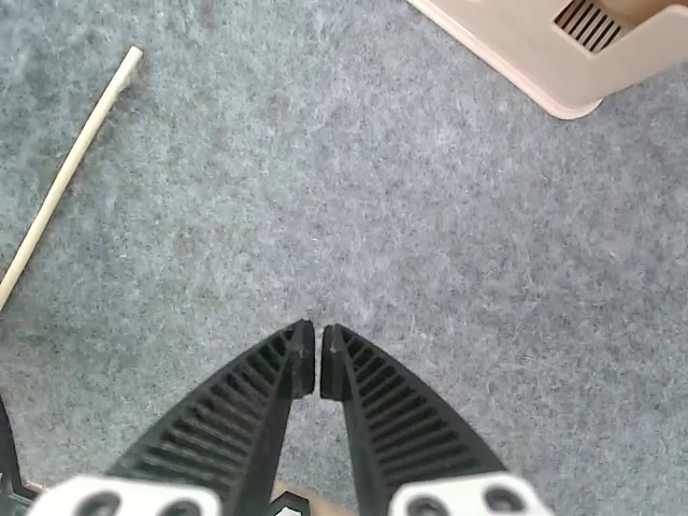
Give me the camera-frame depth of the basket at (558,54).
21.1 centimeters
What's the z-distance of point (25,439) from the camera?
25.4 centimeters
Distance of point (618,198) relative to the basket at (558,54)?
8.9 centimeters
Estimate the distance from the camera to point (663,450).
26.4 centimeters
